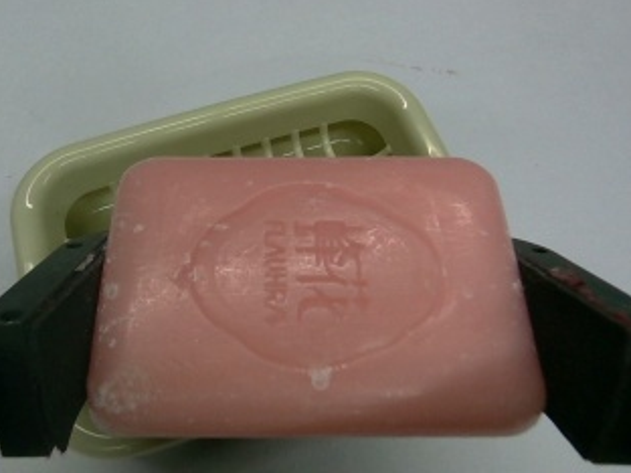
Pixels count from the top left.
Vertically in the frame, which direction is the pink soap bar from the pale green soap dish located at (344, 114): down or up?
Down.
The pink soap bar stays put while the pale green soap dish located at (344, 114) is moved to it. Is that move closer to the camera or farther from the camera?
Closer.
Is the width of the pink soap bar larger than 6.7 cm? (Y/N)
N.
